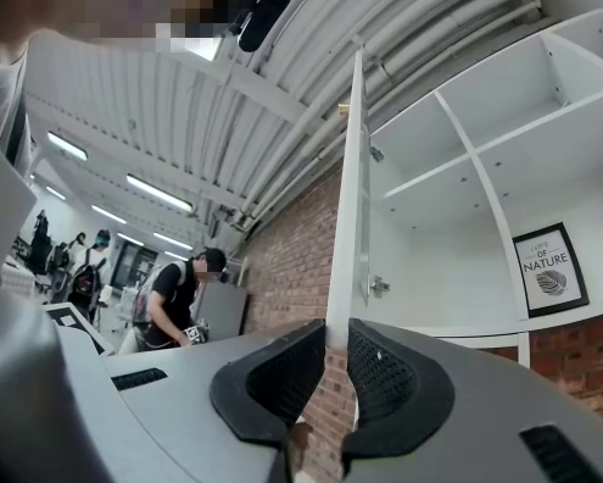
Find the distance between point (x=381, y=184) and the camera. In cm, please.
51.3cm.
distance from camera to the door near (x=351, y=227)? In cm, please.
12.7cm.
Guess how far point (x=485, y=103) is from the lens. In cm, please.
29.8cm.
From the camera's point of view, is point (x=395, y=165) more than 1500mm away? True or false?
False.
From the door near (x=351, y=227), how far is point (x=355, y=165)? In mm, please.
53mm.
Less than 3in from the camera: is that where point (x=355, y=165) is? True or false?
False.
